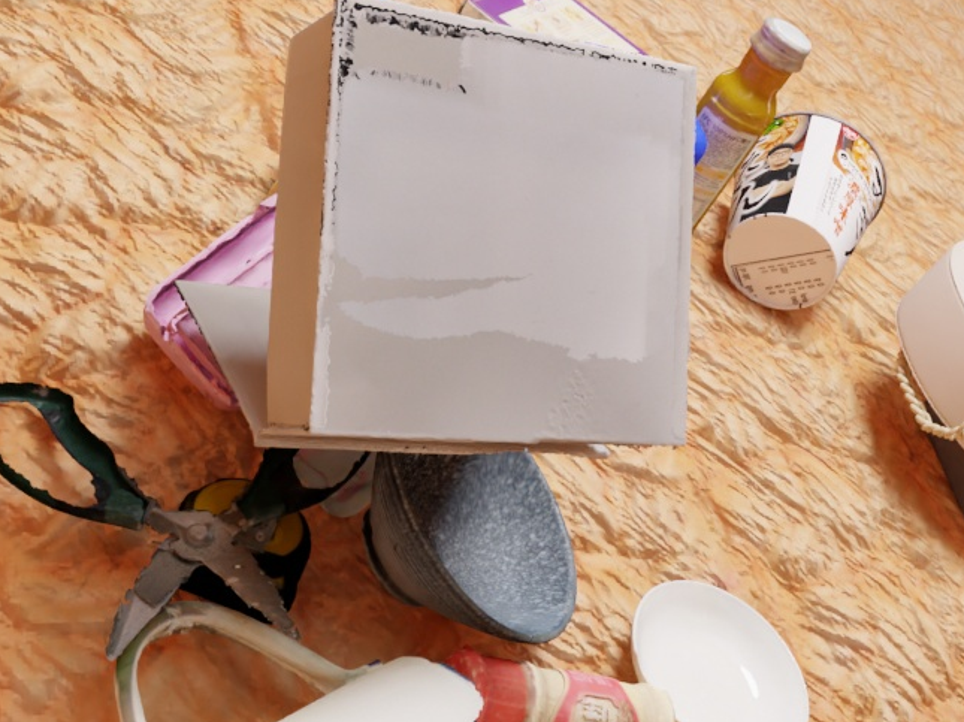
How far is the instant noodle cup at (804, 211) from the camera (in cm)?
105.7
